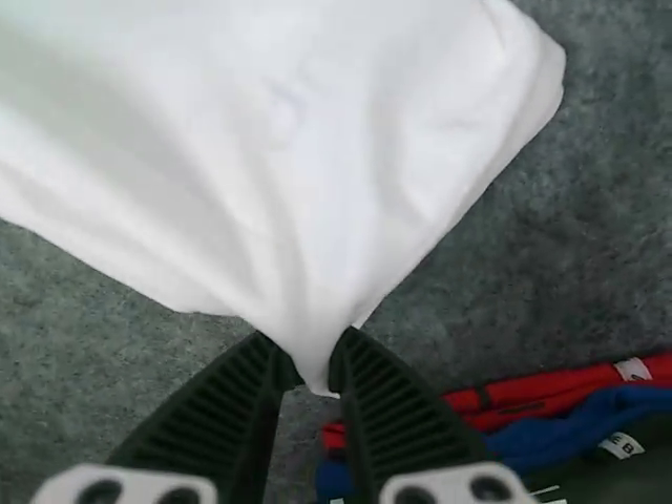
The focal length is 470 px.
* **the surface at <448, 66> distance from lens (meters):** 0.14
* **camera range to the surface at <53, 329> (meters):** 0.18
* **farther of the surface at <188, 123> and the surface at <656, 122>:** surface at <656, 122>
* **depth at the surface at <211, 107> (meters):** 0.14
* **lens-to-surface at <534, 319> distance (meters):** 0.19
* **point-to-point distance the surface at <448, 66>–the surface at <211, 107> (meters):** 0.07
